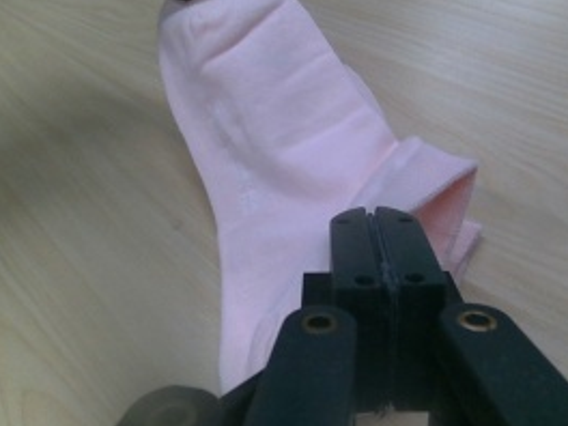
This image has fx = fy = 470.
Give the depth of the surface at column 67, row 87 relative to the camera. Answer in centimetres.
32.1
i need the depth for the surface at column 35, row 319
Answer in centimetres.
19.9
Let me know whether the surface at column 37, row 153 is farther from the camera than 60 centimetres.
nope
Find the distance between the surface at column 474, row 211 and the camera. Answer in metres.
0.173
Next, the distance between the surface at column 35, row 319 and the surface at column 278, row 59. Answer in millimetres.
144
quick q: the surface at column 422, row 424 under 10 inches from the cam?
yep
